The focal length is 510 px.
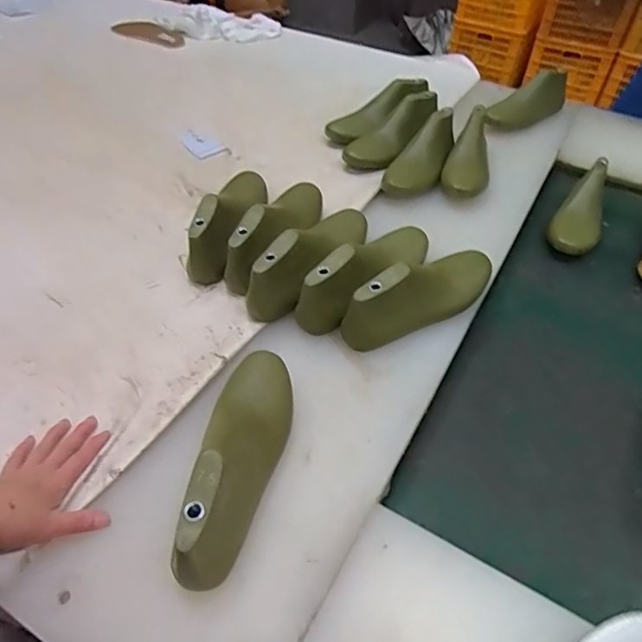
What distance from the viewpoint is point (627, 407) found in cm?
63.9

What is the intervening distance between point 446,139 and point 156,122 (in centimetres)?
80.2

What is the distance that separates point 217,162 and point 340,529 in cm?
69.0

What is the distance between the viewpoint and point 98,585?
44.0 centimetres

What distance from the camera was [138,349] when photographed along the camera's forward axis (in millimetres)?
624

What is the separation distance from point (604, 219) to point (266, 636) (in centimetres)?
87.4

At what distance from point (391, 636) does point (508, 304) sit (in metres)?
0.49

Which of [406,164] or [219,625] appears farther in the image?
[406,164]

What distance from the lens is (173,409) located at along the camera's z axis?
559 mm

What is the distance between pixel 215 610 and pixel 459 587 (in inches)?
8.31

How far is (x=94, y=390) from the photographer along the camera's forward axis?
0.58 meters

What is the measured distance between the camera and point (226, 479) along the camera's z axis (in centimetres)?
43.0

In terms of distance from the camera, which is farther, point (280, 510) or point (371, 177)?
point (371, 177)

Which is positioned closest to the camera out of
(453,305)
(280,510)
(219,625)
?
(219,625)

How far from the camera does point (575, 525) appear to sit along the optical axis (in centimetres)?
54.1

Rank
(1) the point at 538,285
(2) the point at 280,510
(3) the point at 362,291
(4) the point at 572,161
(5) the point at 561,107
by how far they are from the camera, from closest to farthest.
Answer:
(2) the point at 280,510
(3) the point at 362,291
(1) the point at 538,285
(4) the point at 572,161
(5) the point at 561,107

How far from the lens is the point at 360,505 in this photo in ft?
1.65

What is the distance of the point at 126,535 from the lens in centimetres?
46.8

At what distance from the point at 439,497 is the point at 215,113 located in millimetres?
1134

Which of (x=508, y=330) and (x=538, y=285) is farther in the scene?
(x=538, y=285)

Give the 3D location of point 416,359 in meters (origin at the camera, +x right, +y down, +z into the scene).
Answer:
(0.119, 0.048, 0.635)

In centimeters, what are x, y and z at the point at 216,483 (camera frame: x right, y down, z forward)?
(-8.7, 13.5, 42.3)

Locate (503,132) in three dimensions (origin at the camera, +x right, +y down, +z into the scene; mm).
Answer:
(371, -382, 1031)
